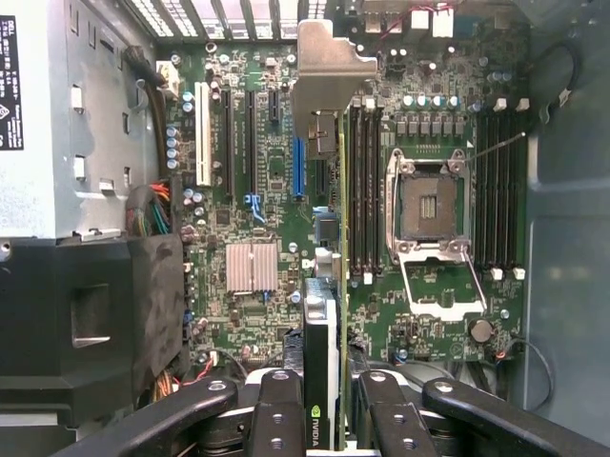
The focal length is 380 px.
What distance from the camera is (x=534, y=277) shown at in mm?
330

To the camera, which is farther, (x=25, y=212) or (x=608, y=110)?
(x=608, y=110)

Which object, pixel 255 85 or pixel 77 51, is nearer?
pixel 77 51

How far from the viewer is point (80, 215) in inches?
8.21

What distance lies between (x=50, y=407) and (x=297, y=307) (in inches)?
7.61

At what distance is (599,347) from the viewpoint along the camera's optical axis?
26.1cm

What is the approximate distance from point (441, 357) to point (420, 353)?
2.2cm

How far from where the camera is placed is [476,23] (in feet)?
1.053

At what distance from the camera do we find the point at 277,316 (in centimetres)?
33.9

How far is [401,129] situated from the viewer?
1.077 feet

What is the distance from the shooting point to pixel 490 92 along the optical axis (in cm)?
33.2

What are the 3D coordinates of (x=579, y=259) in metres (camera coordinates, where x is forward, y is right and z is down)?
(0.278, 0.207, 0.020)

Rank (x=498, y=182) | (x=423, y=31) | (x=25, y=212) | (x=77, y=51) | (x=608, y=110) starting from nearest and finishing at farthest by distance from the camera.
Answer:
(x=25, y=212), (x=77, y=51), (x=608, y=110), (x=423, y=31), (x=498, y=182)

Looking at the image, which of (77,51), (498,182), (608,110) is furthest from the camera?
(498,182)

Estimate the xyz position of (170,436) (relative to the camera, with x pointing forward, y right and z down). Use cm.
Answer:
(8.2, -3.0, 4.5)

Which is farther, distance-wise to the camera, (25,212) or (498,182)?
(498,182)

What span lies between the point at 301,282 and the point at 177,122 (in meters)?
0.178

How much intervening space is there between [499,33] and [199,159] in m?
0.281

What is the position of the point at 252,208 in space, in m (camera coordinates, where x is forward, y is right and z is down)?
(0.329, -0.046, -0.021)

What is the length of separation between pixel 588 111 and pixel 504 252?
128mm

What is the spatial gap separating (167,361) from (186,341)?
0.050 metres

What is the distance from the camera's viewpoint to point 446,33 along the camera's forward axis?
300 millimetres

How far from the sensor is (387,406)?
90mm
